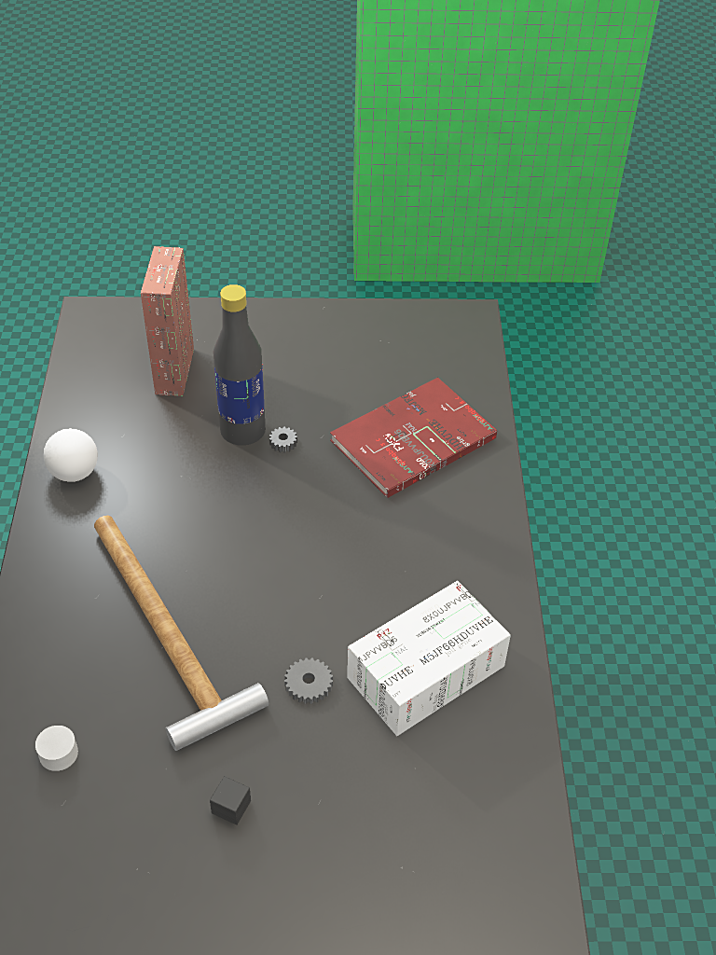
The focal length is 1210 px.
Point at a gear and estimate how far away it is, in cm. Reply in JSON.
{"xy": [309, 689], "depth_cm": 133.1}
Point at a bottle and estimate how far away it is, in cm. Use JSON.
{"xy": [239, 372], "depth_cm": 149.4}
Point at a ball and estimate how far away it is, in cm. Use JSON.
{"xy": [70, 455], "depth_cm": 149.4}
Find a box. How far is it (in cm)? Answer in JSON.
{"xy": [427, 657], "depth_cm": 130.0}
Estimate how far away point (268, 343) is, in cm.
172.5
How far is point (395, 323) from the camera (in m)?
1.760
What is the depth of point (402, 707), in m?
1.266
